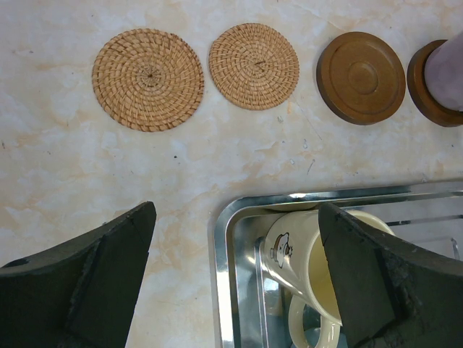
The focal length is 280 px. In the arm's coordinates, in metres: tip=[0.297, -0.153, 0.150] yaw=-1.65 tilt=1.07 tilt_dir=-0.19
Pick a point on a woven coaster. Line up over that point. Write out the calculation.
Woven coaster: at (147, 74)
Going straight down, the gripper lands at: (213, 219)
Offset right in the picture ≈ -0.068 m
Offset up in the picture ≈ 0.141 m
Picture right, in the arm's axes = (cos(yaw), sin(yaw)) = (cos(-1.65), sin(-1.65)) = (-0.079, -0.997)
Picture up, in the arm's axes = (-sin(yaw), cos(yaw)) = (0.997, -0.079)
Move = offset right · picture right + offset up · picture up = -0.068 · (-0.079, -0.997) + 0.141 · (0.997, -0.079) = (0.146, 0.057) m
Target = tip + move = (0.297, -0.153) + (0.146, 0.057) = (0.443, -0.096) m
Distance to move = √(0.146² + 0.057²) = 0.157 m
Lined up before the move (within 0.02 m)? 0.157 ≥ 0.02, so no
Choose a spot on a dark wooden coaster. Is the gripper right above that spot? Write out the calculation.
Dark wooden coaster: at (445, 117)
Going straight down, the gripper lands at: (213, 219)
Offset right in the picture ≈ 0.277 m
Offset up in the picture ≈ 0.119 m
Picture right, in the arm's axes = (cos(yaw), sin(yaw)) = (cos(-1.65), sin(-1.65)) = (-0.079, -0.997)
Picture up, in the arm's axes = (-sin(yaw), cos(yaw)) = (0.997, -0.079)
Move = offset right · picture right + offset up · picture up = 0.277 · (-0.079, -0.997) + 0.119 · (0.997, -0.079) = (0.097, -0.286) m
Target = tip + move = (0.297, -0.153) + (0.097, -0.286) = (0.394, -0.439) m
Distance to move = √(0.097² + (-0.286)²) = 0.302 m
Lined up (within 0.02 m)? 0.302 ≥ 0.02, so no
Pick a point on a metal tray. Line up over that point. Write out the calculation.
Metal tray: at (423, 213)
Going straight down, the gripper lands at: (213, 219)
Offset right in the picture ≈ 0.243 m
Offset up in the picture ≈ 0.006 m
Picture right, in the arm's axes = (cos(yaw), sin(yaw)) = (cos(-1.65), sin(-1.65)) = (-0.079, -0.997)
Picture up, in the arm's axes = (-sin(yaw), cos(yaw)) = (0.997, -0.079)
Move = offset right · picture right + offset up · picture up = 0.243 · (-0.079, -0.997) + 0.006 · (0.997, -0.079) = (-0.013, -0.243) m
Target = tip + move = (0.297, -0.153) + (-0.013, -0.243) = (0.284, -0.396) m
Distance to move = √((-0.013)² + (-0.243)²) = 0.243 m
Lined up before the move (within 0.02 m)? 0.243 ≥ 0.02, so no
